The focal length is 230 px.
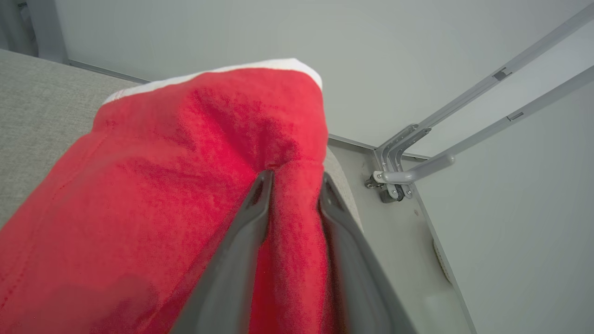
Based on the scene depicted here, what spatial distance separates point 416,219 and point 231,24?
0.901 m

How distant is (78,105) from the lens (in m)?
0.154

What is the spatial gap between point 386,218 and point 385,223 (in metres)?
0.022

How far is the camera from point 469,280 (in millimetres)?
648

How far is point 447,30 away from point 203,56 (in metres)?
0.540

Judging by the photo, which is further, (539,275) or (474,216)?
(474,216)

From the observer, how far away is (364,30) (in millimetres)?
475

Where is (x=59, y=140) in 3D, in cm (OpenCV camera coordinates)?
(-14.8, -1.4, 13.6)

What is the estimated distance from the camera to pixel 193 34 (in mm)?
449

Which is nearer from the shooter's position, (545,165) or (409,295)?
(545,165)

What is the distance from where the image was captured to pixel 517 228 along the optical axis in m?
0.571

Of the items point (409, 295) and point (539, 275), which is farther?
point (409, 295)

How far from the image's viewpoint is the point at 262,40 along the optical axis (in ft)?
1.555

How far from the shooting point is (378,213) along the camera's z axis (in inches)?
31.89

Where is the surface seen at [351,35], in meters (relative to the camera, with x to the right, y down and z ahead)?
(0.120, -0.276, 0.481)

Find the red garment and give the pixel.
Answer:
[185,139]

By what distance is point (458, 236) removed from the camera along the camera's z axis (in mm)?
693

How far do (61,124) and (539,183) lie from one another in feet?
2.862
